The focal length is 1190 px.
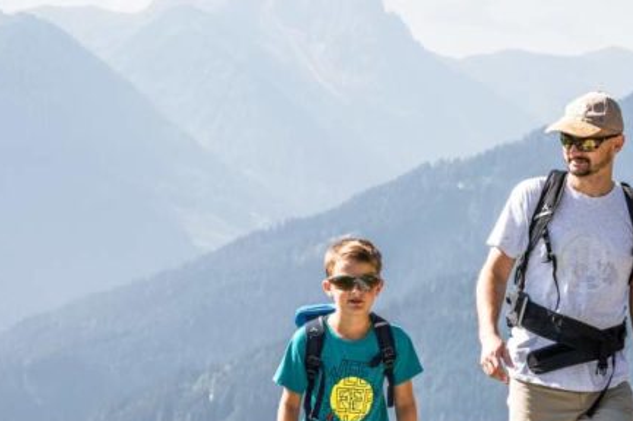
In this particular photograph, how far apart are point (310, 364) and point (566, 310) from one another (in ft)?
5.87

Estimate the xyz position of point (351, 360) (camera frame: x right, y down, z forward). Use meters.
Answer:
(0.24, 1.03, 8.15)

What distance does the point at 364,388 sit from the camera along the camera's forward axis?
8.09 meters

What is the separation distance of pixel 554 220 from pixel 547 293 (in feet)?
1.66

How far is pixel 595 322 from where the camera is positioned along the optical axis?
25.8ft

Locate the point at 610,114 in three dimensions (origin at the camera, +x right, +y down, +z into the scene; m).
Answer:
(1.96, -0.64, 7.86)

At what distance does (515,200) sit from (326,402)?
74.6 inches

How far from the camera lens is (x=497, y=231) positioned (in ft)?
26.8

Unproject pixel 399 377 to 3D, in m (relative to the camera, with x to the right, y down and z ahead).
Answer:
(0.57, 1.16, 8.12)

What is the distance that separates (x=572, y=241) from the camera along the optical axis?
7920 mm

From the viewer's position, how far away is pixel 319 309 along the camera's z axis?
28.2 feet

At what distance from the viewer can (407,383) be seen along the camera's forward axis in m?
8.28

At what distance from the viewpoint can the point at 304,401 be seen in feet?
27.1

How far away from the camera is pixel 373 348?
819cm

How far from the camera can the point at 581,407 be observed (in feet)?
26.2

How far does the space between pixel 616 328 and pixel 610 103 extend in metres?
1.53

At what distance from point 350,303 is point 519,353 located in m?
1.22

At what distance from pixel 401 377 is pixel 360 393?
0.31 meters
